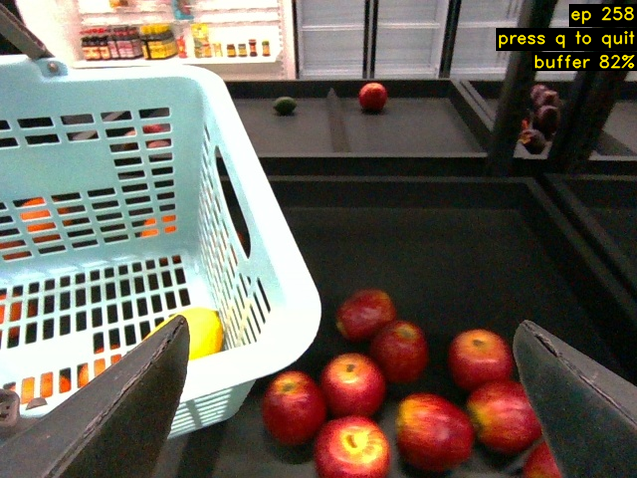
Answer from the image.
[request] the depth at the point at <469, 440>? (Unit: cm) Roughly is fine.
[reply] 40 cm
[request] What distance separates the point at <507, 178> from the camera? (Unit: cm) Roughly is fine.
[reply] 85 cm
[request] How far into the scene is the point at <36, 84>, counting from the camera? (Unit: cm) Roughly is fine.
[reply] 30 cm
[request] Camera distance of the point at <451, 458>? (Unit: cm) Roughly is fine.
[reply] 38 cm
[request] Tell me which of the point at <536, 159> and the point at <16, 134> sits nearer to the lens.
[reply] the point at <16, 134>
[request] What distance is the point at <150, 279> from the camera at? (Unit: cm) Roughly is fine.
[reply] 42 cm
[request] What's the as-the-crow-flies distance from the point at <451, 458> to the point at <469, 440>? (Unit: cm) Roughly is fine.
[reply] 3 cm
